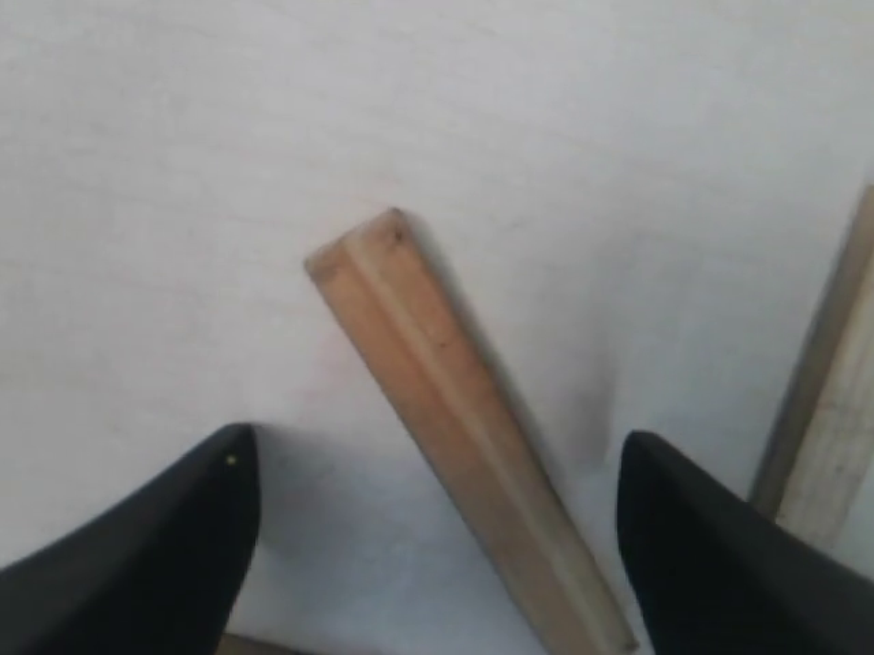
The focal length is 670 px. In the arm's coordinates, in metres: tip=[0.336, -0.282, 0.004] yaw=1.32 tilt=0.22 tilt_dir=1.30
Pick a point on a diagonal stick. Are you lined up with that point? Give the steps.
Diagonal stick: pixel (458, 425)
Where the gripper would land: (436, 458)
Offset right in the image: about 0.004 m
Offset up in the image: about 0.006 m
Image right, in the arm's axes = (cos(yaw), sin(yaw)) = (cos(1.32), sin(1.32)) = (0.248, 0.969)
Image up, in the arm's axes = (-sin(yaw), cos(yaw)) = (-0.969, 0.248)
Move = offset right * image right + offset up * image up = 0.004 * (0.248, 0.969) + 0.006 * (-0.969, 0.248) = (-0.005, 0.005) m
New position = tip + move = (0.336, -0.282) + (-0.005, 0.005) = (0.331, -0.277) m
Length of the move = sqrt((-0.005)^2 + 0.005^2) = 0.007 m
Lined up (within 0.02 m)? 0.007 < 0.02, so yes
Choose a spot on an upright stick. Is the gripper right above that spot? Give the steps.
Upright stick: pixel (826, 437)
Where the gripper would land: (436, 458)
Offset right in the image: about 0.087 m
Offset up in the image: about -0.009 m (measured in the arm's xy plane; from this camera angle, the point appears above the landing spot)
Image right, in the arm's axes = (cos(yaw), sin(yaw)) = (cos(1.32), sin(1.32)) = (0.248, 0.969)
Image up, in the arm's axes = (-sin(yaw), cos(yaw)) = (-0.969, 0.248)
Move = offset right * image right + offset up * image up = 0.087 * (0.248, 0.969) + (-0.009) * (-0.969, 0.248) = (0.030, 0.082) m
New position = tip + move = (0.336, -0.282) + (0.030, 0.082) = (0.366, -0.200) m
Length of the move = sqrt(0.030^2 + 0.082^2) = 0.087 m
Lined up (within 0.02 m)? 0.087 >= 0.02, so no
